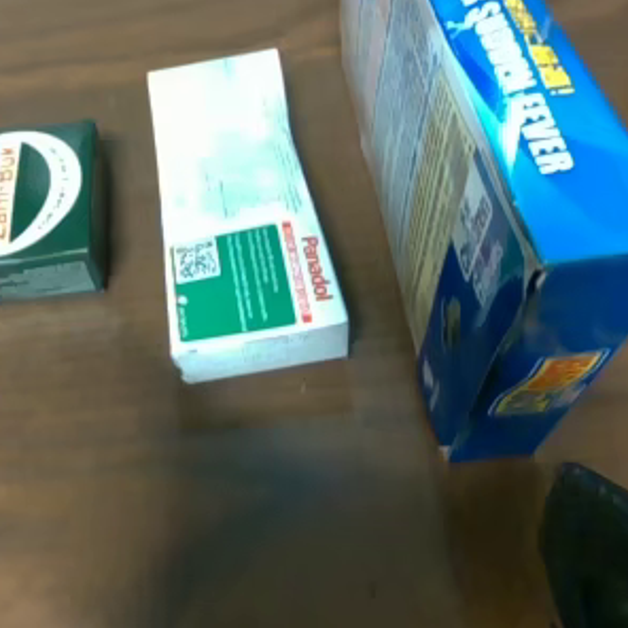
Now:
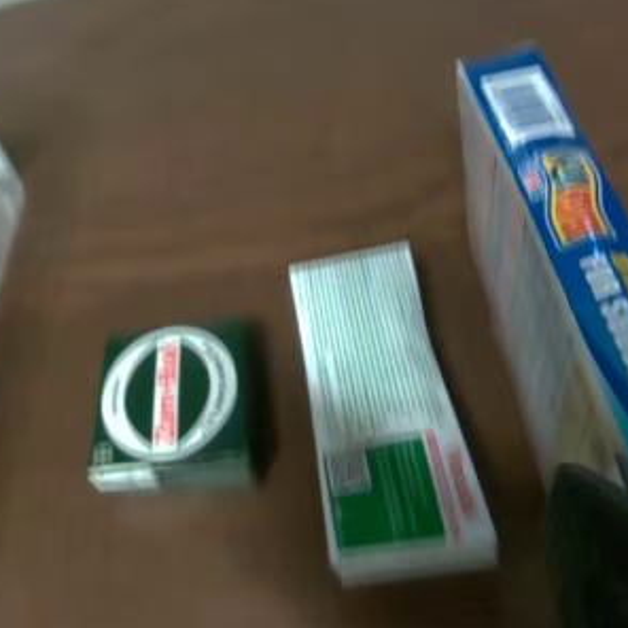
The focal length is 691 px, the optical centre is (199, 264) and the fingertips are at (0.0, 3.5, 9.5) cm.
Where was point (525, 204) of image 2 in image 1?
out of view
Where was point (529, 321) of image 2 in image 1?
[394, 82]
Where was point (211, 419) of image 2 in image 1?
[49, 213]
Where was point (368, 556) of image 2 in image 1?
[212, 344]
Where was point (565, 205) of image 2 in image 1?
out of view
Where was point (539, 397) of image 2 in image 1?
[400, 171]
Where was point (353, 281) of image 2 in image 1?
[215, 83]
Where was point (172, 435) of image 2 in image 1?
[4, 231]
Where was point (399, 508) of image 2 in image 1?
[249, 295]
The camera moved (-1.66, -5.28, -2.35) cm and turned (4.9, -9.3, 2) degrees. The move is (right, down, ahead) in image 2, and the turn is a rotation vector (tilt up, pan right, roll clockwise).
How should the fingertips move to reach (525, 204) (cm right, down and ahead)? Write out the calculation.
In image 1: out of view, so can't triangulate
Estimated depth ≈ 18.5 cm
Right of the camera = (x − centre x) × depth ÷ focal length = (525 − 199) × 18.5 ÷ 691 = 8.7 cm
Down from the camera = (y − centre y) × depth ÷ focal length = (204 − 264) × 18.5 ÷ 691 = -1.6 cm
Offset = (right, down, depth) − fingertips = (8.7, -1.6, 18.5) − (0.0, 3.5, 9.5) = (8.7, -5.1, 9.0) cm
Between the fingers? no
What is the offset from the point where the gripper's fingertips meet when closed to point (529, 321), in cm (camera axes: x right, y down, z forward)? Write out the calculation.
In image 1: (394, 82)
Lens distortion: small
With the camera's turn undone = (394, 82) rotated by (-4.9, 9.3, -2) degrees = (511, 126)
Shift in y = 126 − 321 = -195 px
Pixels from centre = 126 − 264 = -138 px
Depth = (focal length × move down − pixels from centre × move ahead) ÷ shift = (691 × (-5.28) − (-138) × (-2.35)) ÷ (-195) = (-3648.48 − 324.3) ÷ (-195) = -3972.78 ÷ (-195) = 20.4 cm
Right of the camera = (x − centre x) × depth ÷ focal length = (529 − 199) × 20.4 ÷ 691 = 9.7 cm
Down from the camera = (y − centre y) × depth ÷ focal length = (321 − 264) × 20.4 ÷ 691 = 1.7 cm
Offset = (right, down, depth) − fingertips = (9.7, 1.7, 20.4) − (0.0, 3.5, 9.5) = (9.7, -1.8, 10.9) cm
Between the fingers? no
